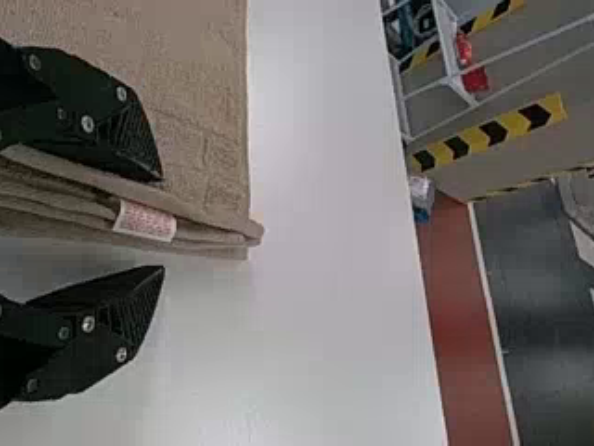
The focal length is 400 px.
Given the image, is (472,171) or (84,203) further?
(472,171)

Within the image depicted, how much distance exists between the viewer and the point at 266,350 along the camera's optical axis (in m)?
0.248

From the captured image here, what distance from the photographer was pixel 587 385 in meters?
3.924

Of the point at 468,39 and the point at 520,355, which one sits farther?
the point at 520,355

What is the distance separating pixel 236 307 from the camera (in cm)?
24.2

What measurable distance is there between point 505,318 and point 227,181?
3.111 metres

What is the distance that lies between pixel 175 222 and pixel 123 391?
0.083 metres

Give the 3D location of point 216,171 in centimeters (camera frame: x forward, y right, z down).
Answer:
(25.4, -5.1, -3.2)

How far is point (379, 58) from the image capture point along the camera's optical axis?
476 millimetres

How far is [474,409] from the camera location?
87.39 inches

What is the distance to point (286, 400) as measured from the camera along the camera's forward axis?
24.8cm

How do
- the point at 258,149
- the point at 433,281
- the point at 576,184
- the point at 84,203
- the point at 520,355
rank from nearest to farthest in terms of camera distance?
1. the point at 84,203
2. the point at 258,149
3. the point at 433,281
4. the point at 520,355
5. the point at 576,184

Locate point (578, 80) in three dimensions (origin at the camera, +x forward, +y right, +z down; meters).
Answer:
(1.705, 1.215, -0.614)

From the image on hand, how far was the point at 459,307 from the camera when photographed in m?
2.408

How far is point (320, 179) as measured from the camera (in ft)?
1.099

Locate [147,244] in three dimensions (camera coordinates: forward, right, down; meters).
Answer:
(0.214, -0.079, 0.011)

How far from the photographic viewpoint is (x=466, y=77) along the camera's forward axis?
72.37 inches

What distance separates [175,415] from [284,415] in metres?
0.073

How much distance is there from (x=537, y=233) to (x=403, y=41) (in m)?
2.768

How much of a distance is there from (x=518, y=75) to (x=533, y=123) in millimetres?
254

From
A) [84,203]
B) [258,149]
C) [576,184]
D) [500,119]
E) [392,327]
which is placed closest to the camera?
[84,203]

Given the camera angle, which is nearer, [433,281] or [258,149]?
[258,149]

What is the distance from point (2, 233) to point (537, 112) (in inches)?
82.88
